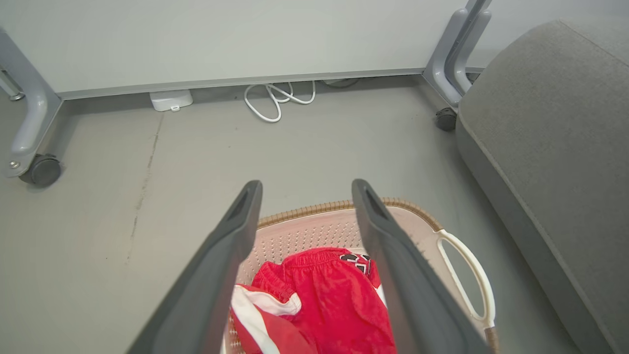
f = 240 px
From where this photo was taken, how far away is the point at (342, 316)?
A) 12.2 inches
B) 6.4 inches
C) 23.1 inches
A

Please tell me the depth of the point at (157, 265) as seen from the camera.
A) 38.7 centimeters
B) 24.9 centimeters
A

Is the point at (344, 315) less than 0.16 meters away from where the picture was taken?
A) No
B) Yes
A

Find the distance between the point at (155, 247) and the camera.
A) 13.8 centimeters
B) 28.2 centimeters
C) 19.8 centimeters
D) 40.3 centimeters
D

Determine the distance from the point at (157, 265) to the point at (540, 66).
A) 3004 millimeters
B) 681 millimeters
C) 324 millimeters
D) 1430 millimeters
B

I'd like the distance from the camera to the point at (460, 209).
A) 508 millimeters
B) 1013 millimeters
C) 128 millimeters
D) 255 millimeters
A

